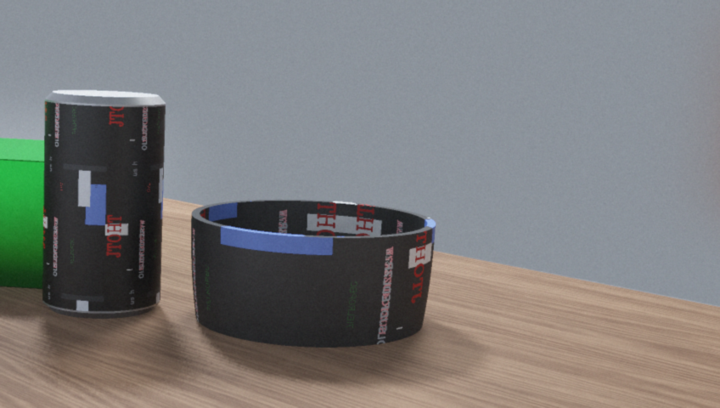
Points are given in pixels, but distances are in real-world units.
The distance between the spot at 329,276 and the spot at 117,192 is 5.0 inches.
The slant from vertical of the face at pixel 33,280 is 0 degrees.
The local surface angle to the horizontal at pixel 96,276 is 90 degrees.
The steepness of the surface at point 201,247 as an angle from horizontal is 89 degrees.
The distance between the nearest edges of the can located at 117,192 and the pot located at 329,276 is 0.7 inches.
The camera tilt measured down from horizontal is 8 degrees.
